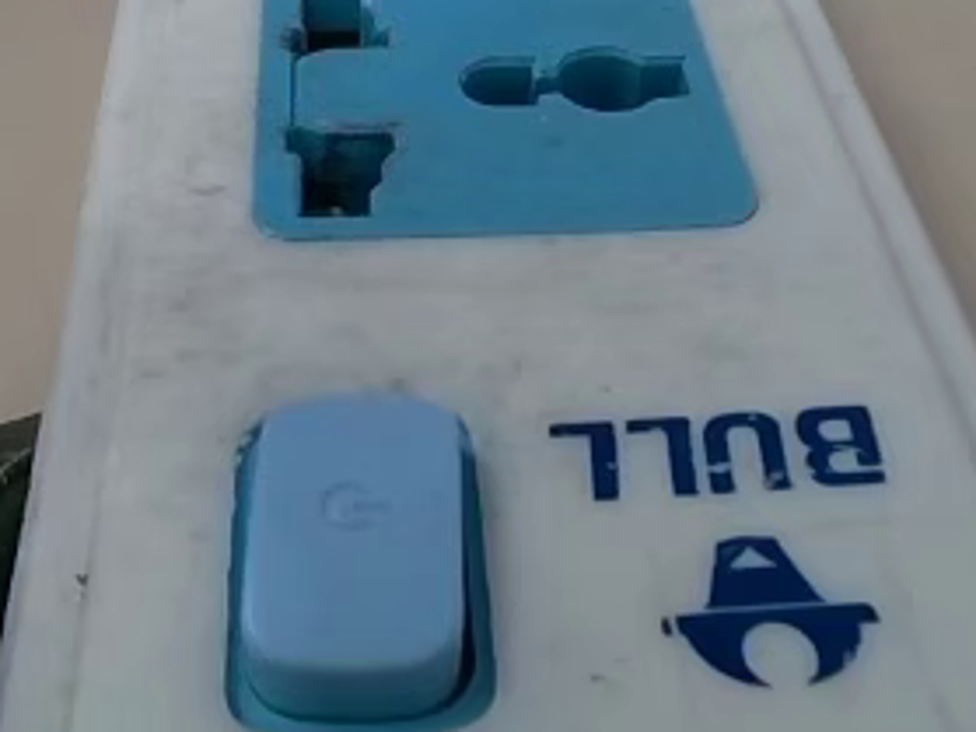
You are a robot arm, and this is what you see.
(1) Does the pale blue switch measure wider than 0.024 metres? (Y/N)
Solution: N
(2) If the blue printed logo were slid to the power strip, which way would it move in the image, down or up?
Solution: Up
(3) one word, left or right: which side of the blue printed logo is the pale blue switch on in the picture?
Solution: Left
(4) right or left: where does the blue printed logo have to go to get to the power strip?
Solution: Left
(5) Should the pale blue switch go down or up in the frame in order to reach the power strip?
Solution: Up
